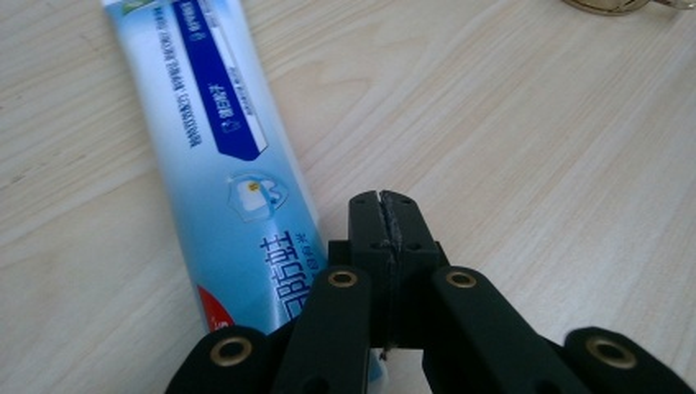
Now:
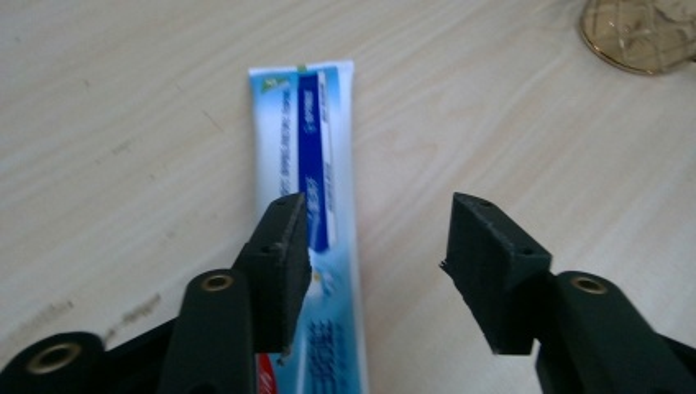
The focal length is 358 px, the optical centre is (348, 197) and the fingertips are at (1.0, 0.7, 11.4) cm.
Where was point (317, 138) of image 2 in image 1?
[211, 44]
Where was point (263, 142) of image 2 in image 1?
[139, 62]
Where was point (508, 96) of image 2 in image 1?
[455, 29]
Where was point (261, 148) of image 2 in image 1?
[139, 68]
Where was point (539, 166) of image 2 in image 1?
[489, 104]
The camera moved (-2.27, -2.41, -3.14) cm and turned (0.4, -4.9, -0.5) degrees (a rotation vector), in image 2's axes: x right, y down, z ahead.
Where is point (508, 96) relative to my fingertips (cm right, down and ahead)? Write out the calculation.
In image 1: (455, 29)
Lens distortion: small
With the camera's turn undone = (455, 29) rotated by (-0.4, 4.9, 0.5) degrees = (490, 28)
Shift in y = 28 - 96 = -68 px
Pixels from centre = 28 - 197 = -169 px
Depth = (focal length × move down - pixels from centre × move ahead) / shift = (358 × (-2.41) - (-169) × (-3.14)) / (-68) = (-862.78 - 530.66) / (-68) = -1393.44 / (-68) = 20.5 cm
Right of the camera = (x - centre x) × depth / focal length = (508 - 348) × 20.5 / 358 = 9.2 cm
Down from the camera = (y - centre y) × depth / focal length = (96 - 197) × 20.5 / 358 = -5.8 cm
Offset = (right, down, depth) - fingertips = (9.2, -5.8, 20.5) - (1.0, 0.7, 11.4) = (8.2, -6.5, 9.1) cm
If I closed now, would that point be between the fingertips? no
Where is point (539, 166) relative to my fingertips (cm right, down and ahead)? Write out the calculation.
In image 1: (489, 104)
Lens distortion: small
With the camera's turn undone = (489, 104) rotated by (-0.4, 4.9, 0.5) degrees = (526, 105)
Shift in y = 105 - 166 = -61 px
Pixels from centre = 105 - 197 = -92 px
Depth = (focal length × move down - pixels from centre × move ahead) / shift = (358 × (-2.41) - (-92) × (-3.14)) / (-61) = (-862.78 - 288.88) / (-61) = -1151.66 / (-61) = 18.9 cm
Right of the camera = (x - centre x) × depth / focal length = (539 - 348) × 18.9 / 358 = 10.1 cm
Down from the camera = (y - centre y) × depth / focal length = (166 - 197) × 18.9 / 358 = -1.6 cm
Offset = (right, down, depth) - fingertips = (10.1, -1.6, 18.9) - (1.0, 0.7, 11.4) = (9.1, -2.3, 7.5) cm
If I closed now, would that point be between the fingertips? no
